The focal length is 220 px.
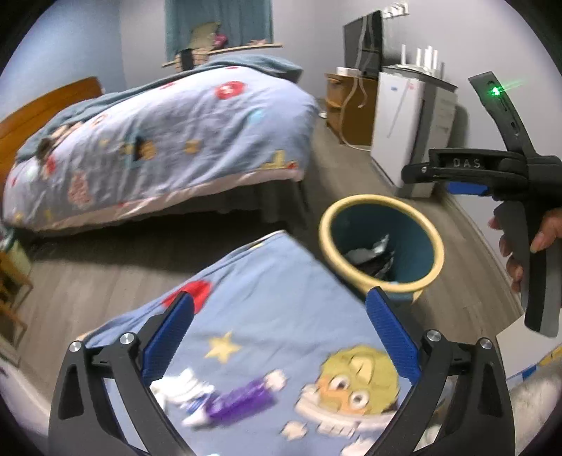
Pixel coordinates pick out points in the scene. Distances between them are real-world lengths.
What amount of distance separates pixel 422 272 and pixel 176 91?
2.547 ft

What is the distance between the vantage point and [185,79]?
0.517 m

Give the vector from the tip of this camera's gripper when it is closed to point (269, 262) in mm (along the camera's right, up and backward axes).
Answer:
(-21, -20, -249)

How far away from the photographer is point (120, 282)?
616 millimetres

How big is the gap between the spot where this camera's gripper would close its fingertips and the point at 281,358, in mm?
195

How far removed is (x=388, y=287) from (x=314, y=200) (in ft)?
2.167

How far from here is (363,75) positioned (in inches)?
42.65

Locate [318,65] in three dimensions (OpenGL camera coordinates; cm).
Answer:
(49.5, 219.8, -220.1)

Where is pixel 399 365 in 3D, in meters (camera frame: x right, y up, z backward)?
(0.049, -0.056, -0.067)

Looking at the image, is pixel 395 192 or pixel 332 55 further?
pixel 332 55

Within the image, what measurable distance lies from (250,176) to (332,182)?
0.675 meters

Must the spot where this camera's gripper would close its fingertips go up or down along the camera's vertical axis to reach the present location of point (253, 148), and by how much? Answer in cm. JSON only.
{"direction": "up", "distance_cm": 20.4}

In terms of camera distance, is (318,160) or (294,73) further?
(318,160)

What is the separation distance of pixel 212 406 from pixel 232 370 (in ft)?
0.215

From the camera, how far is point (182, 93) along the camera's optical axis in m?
0.456

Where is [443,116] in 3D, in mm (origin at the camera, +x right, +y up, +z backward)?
(685, 488, -624)

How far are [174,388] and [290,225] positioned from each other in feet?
1.832

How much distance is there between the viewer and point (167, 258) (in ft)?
2.298

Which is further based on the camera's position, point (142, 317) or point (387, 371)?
point (142, 317)

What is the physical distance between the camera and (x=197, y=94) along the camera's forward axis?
0.449 meters

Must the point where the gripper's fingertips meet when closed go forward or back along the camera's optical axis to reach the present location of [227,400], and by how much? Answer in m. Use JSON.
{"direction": "forward", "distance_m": 0.069}

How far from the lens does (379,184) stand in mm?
1008

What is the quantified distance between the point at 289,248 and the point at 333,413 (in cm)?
29.3

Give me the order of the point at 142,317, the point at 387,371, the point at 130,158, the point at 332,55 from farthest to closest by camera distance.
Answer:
the point at 332,55, the point at 130,158, the point at 142,317, the point at 387,371

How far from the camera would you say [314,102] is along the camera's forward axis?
0.440 m

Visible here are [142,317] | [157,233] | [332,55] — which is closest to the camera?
[142,317]

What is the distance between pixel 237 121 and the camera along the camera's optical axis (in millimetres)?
430
